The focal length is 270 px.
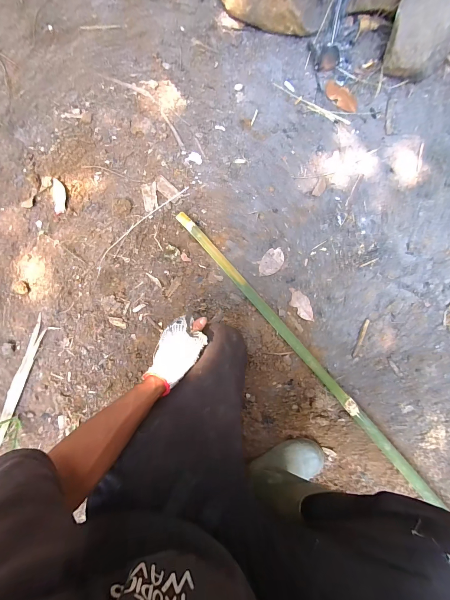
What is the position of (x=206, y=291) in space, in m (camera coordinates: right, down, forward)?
(-0.043, -0.024, 0.645)

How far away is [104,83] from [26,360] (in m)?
0.701

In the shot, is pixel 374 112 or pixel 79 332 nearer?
pixel 79 332

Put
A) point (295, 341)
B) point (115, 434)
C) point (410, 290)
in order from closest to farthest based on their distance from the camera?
1. point (115, 434)
2. point (295, 341)
3. point (410, 290)

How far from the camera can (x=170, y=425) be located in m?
0.425

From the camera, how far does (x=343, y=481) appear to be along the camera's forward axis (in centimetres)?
70.4

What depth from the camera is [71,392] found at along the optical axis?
63.2cm

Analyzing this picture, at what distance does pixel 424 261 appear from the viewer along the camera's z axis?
71.2 cm

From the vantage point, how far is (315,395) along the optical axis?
672 millimetres

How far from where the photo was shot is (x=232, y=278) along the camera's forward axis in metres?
0.639

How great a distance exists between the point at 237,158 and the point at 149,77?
312 mm

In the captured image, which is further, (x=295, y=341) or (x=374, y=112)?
(x=374, y=112)

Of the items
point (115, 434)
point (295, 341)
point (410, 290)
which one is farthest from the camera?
point (410, 290)

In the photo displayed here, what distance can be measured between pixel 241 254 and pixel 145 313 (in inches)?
10.42

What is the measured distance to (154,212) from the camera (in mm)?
659

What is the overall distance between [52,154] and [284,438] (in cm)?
90.2

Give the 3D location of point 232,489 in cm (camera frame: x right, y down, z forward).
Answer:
(1.0, 25.7, 39.0)

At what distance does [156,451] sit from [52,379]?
1.230 ft

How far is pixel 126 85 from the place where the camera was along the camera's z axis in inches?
26.00

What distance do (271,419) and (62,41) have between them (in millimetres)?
1104

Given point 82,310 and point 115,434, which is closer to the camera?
point 115,434

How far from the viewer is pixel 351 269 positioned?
0.699 meters

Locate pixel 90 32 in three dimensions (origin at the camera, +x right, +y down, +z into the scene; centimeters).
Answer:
(-35.2, -70.1, 67.1)
